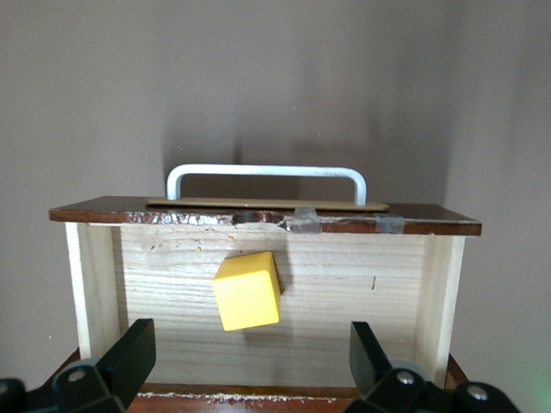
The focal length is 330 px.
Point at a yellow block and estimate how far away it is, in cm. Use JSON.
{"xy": [247, 294], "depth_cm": 27.9}
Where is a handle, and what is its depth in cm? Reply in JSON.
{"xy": [181, 171], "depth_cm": 27.8}
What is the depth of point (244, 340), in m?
0.346
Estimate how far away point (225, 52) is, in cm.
39.1
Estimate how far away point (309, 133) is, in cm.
41.0
